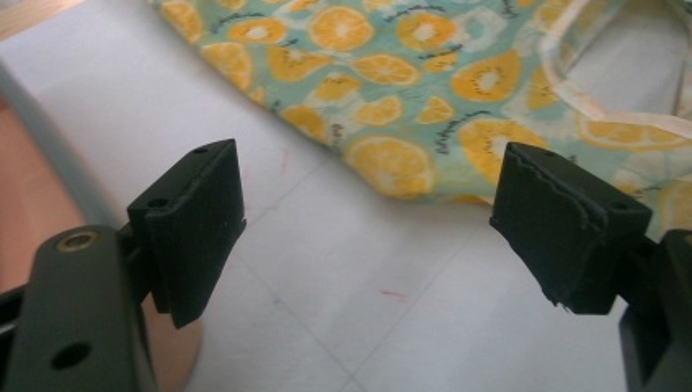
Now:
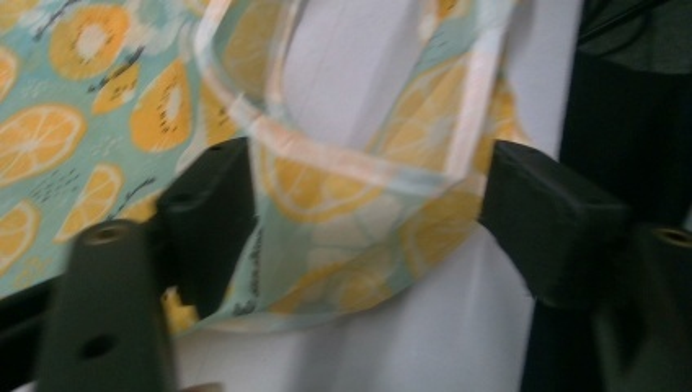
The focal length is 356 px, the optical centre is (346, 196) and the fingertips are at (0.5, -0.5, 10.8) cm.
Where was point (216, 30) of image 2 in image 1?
[559, 41]
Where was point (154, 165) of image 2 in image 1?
[477, 107]
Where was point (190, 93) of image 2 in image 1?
[520, 74]
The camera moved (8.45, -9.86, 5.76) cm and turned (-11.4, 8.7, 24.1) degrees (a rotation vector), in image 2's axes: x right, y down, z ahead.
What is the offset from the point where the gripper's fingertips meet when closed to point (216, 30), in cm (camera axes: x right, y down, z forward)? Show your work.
Same point in image 1: (559, 41)
Lens distortion: small
Without the rotation = (559, 41) rotated by (11.4, -8.7, -24.1) degrees = (416, -108)
Disparity in x = 416 - 216 = 200 px
Pixels from centre = 416 - 346 = 70 px
Depth = (focal length * move right - pixels from centre * move ahead) / disparity = (356 * 8.45 - 70 * 5.76) / 200 = (3008.2 - 403.2) / 200 = 2605 / 200 = 13.0 cm
Right of the camera = (x - centre x) * depth / focal length = (216 - 346) * 13.0 / 356 = -4.7 cm
Down from the camera = (y - centre y) * depth / focal length = (30 - 196) * 13.0 / 356 = -6.1 cm
From the fingertips = (right, down, depth) - fingertips = (-4.7, -6.1, 13.0) - (0.5, -0.5, 10.8) = (-5.2, -5.6, 2.2) cm
Between the fingers? no
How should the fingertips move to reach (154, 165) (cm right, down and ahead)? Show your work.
Same point in image 1: (477, 107)
Lens distortion: small
Without the rotation = (477, 107) rotated by (11.4, -8.7, -24.1) degrees = (364, -5)
Disparity in x = 364 - 154 = 210 px
Pixels from centre = 364 - 346 = 18 px
Depth = (focal length * move right - pixels from centre * move ahead) / disparity = (356 * 8.45 - 18 * 5.76) / 210 = (3008.2 - 103.68) / 210 = 2904.52 / 210 = 13.8 cm
Right of the camera = (x - centre x) * depth / focal length = (154 - 346) * 13.8 / 356 = -7.4 cm
Down from the camera = (y - centre y) * depth / focal length = (165 - 196) * 13.8 / 356 = -1.2 cm
From the fingertips = (right, down, depth) - fingertips = (-7.4, -1.2, 13.8) - (0.5, -0.5, 10.8) = (-7.9, -0.7, 3.0) cm
Between the fingers? no
